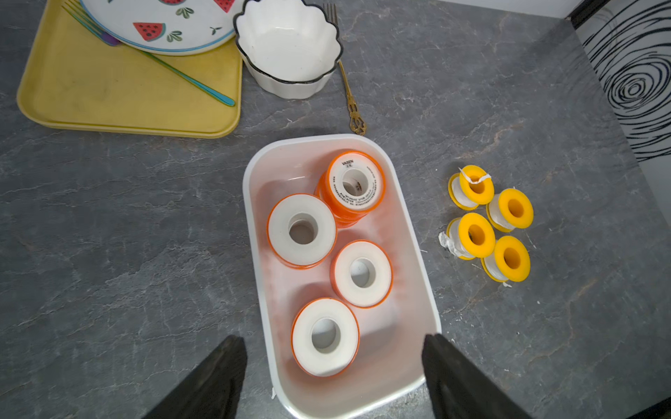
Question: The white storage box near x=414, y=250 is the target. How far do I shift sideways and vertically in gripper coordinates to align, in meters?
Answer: right: 0.085 meters / down: 0.057 meters

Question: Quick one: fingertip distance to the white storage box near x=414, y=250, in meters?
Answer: approximately 0.173 meters

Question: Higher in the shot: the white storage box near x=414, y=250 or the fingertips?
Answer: the white storage box near x=414, y=250

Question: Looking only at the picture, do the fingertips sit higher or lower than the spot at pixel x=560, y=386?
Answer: higher

